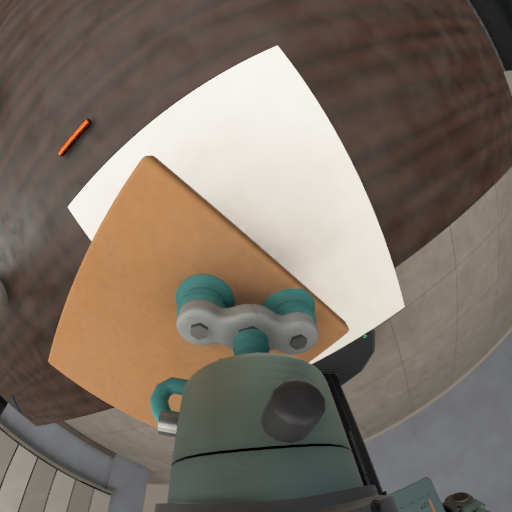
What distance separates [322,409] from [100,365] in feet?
0.606

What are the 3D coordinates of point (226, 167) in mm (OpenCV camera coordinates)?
(-26, -79, 200)

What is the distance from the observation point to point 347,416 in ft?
2.522

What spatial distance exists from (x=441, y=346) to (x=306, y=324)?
2.229 meters

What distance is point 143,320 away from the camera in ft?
0.425

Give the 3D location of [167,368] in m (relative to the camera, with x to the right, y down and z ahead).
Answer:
(-0.063, 0.080, 0.147)

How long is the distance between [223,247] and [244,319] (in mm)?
36

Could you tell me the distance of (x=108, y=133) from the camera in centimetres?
17.7

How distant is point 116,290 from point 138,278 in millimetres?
19

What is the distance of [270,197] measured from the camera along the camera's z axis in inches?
8.39

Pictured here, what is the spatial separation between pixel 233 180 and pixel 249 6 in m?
0.189

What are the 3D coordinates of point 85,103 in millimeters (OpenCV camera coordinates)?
(-174, -155, 160)

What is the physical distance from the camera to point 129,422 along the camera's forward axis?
61.92 inches

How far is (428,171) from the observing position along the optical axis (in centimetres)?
21.3

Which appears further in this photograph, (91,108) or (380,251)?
(380,251)

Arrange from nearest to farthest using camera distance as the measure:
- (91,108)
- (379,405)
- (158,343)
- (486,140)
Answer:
(158,343), (91,108), (486,140), (379,405)

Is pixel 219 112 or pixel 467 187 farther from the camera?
pixel 467 187

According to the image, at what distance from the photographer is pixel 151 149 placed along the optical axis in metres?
0.186

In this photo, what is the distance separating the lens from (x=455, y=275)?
3.951 feet

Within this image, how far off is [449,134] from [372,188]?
0.146 m

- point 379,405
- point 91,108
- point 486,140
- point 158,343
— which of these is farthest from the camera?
point 379,405

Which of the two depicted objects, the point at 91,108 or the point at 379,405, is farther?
the point at 379,405

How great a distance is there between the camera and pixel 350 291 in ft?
0.853
